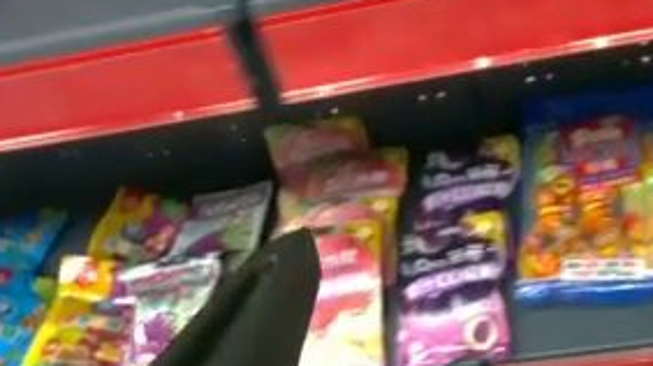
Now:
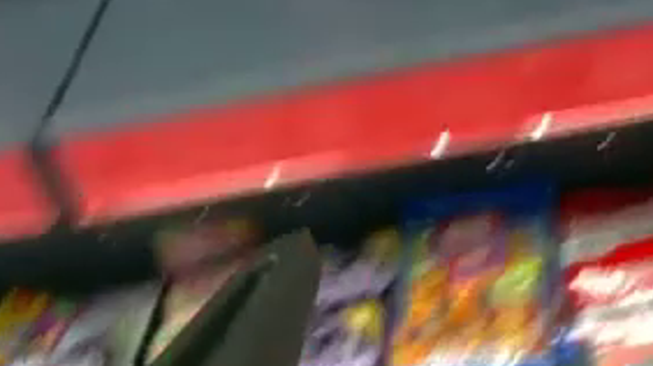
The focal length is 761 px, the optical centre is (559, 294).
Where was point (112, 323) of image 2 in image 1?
[224, 226]
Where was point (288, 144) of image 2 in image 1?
[519, 19]
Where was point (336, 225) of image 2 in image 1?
[451, 130]
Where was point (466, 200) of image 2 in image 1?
[592, 103]
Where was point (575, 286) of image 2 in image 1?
out of view
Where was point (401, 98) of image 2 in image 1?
out of view
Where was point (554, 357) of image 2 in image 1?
out of view
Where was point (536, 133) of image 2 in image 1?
out of view
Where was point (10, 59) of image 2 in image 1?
out of view
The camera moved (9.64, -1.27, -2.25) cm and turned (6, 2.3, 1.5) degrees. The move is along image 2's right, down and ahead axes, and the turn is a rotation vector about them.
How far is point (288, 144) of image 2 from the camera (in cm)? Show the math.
Same point in image 1: (519, 19)
Lens distortion: small
With the camera's turn undone = (519, 19) rotated by (-6, -2.3, -1.5) degrees = (484, 107)
Disparity in x = 484 − 288 = 196 px
Pixels from centre = 484 − 559 = -75 px
Depth = (focal length × move right − pixels from centre × move ahead) ÷ disparity = (761 × 9.64 − (-75) × (-2.25)) ÷ 196 = (7336.04 − 168.75) ÷ 196 = 7167.29 ÷ 196 = 36.6 cm
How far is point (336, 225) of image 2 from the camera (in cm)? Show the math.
Same point in image 1: (451, 130)
Lens distortion: small
With the camera's turn undone = (451, 130) rotated by (-6, -2.3, -1.5) degrees = (418, 214)
Disparity in x = 418 − 336 = 82 px
Pixels from centre = 418 − 559 = -141 px
Depth = (focal length × move right − pixels from centre × move ahead) ÷ disparity = (761 × 9.64 − (-141) × (-2.25)) ÷ 82 = (7336.04 − 317.25) ÷ 82 = 7018.79 ÷ 82 = 85.6 cm
